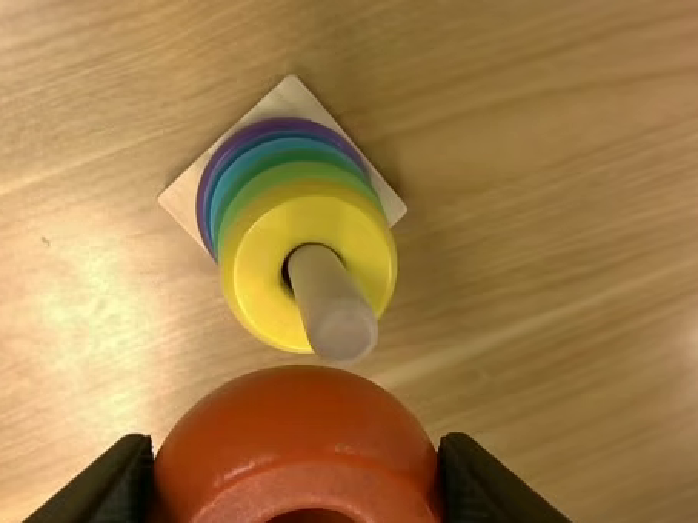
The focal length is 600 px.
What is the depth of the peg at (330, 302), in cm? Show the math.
Actual size ≈ 1.3 cm
Endpoints: (302, 315), (360, 289)
Size in the image = √((360 - 302)² + (315 - 289)²) = 64 px
Depth = focal length × actual size / size in the image = 600 × 1.3 / 64 = 12.2 cm
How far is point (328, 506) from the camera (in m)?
0.077
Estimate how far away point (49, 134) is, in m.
0.278
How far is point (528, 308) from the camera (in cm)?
32.3
